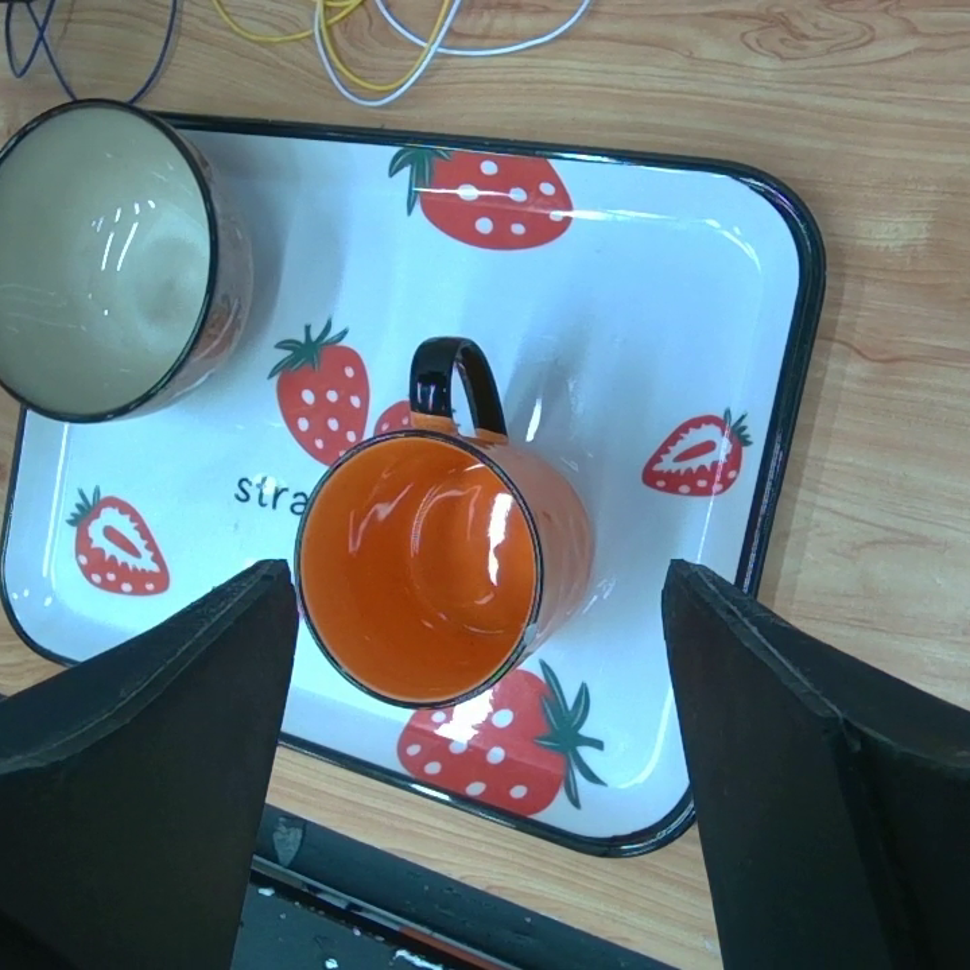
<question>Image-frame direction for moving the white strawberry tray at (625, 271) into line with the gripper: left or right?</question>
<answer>Left</answer>
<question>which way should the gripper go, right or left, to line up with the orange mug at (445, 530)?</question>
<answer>Left</answer>
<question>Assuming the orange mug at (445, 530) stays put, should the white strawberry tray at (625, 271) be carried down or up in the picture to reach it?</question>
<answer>Down</answer>
